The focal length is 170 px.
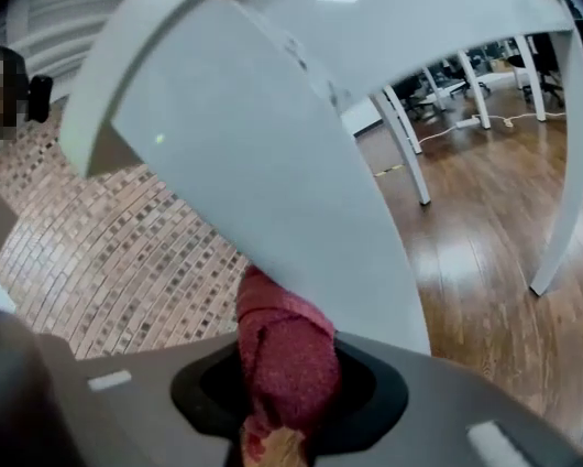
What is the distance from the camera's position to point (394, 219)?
94.2 centimetres

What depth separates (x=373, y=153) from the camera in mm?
1909

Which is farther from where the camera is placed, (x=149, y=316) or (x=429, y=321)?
(x=149, y=316)

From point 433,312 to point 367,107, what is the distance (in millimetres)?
3503

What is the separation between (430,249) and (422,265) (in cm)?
9.9

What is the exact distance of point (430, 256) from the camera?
62.5 centimetres

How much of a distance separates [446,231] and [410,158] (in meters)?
0.413

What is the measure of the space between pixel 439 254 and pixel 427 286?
0.559 ft

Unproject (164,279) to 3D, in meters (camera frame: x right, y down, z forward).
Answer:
(-0.770, 0.262, 0.839)

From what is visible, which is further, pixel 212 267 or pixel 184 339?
pixel 212 267

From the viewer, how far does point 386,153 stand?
167.0cm

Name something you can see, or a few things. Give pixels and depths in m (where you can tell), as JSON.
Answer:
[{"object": "cloth", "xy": [283, 356], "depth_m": 0.061}, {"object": "pale leg", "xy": [267, 178]}]

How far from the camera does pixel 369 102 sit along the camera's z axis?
250.6 centimetres

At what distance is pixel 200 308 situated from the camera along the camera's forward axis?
0.929m

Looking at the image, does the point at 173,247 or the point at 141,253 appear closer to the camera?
the point at 141,253

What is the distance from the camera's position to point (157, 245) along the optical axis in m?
0.866

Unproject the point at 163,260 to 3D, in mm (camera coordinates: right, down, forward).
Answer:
(-788, 152, 867)

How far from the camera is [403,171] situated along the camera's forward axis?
48.49 inches
